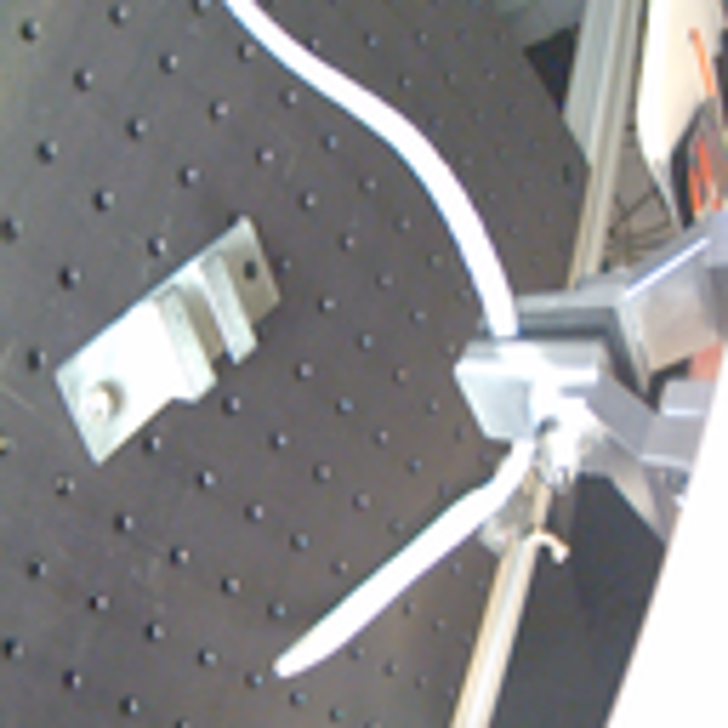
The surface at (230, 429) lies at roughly 24 cm from the camera.
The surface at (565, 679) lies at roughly 36 cm from the camera.
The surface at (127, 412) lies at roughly 21 cm from the camera.
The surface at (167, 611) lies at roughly 22 cm from the camera.
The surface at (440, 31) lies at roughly 31 cm from the camera.
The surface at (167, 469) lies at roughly 22 cm from the camera.
